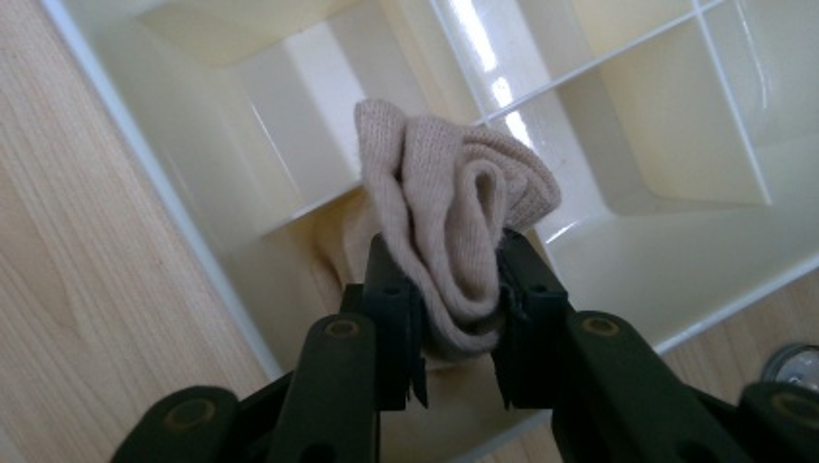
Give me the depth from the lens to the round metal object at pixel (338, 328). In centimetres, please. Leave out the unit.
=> 8.4
